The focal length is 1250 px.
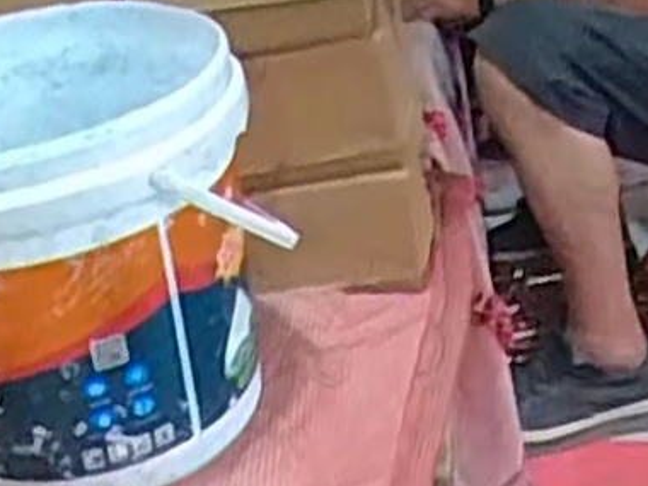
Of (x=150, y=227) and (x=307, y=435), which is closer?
(x=150, y=227)

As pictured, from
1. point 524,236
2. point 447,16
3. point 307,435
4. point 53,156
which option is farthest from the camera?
point 524,236

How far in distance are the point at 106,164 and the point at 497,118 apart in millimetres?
710

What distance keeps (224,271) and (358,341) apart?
16.3cm

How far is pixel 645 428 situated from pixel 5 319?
1024 millimetres

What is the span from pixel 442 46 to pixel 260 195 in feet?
2.195

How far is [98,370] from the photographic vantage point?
1.886 ft

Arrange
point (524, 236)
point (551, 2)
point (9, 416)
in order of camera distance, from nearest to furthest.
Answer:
1. point (9, 416)
2. point (551, 2)
3. point (524, 236)

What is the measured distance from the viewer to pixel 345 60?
2.294ft

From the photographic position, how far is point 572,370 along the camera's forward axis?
4.529 feet

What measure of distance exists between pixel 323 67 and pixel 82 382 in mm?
230

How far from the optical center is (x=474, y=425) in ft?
3.520

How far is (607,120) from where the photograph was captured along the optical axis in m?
1.246

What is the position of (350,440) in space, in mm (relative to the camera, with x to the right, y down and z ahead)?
(14, 108, 686)

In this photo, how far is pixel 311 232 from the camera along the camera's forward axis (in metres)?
0.754

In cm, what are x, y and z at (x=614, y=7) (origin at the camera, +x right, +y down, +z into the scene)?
(27.7, -22.4, 119.9)

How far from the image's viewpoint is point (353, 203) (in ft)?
2.485

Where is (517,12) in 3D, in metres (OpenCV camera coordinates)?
(0.184, -0.219, 1.191)

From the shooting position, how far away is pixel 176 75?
0.675 m

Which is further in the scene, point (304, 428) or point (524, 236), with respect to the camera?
point (524, 236)

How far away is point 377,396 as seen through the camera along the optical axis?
72.3 centimetres

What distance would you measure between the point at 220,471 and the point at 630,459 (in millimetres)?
866

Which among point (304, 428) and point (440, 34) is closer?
point (304, 428)
